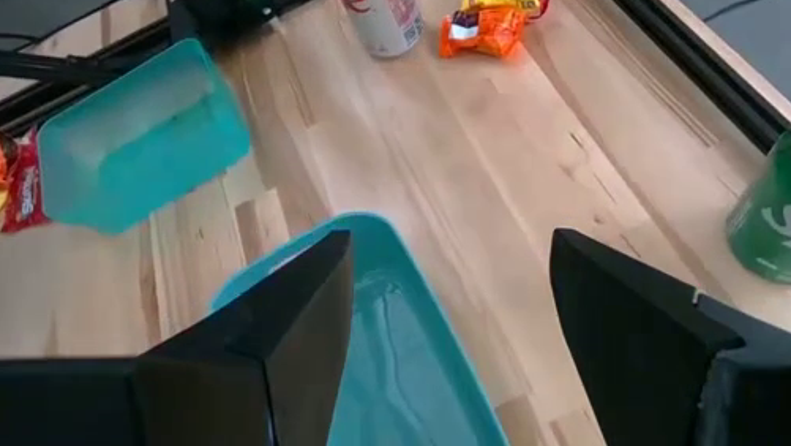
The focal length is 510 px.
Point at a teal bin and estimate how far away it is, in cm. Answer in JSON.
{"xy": [142, 141], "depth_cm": 55.3}
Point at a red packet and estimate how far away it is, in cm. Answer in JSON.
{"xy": [24, 212], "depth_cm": 53.7}
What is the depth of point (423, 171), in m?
0.447
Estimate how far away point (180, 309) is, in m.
0.441
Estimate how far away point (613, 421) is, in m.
0.080
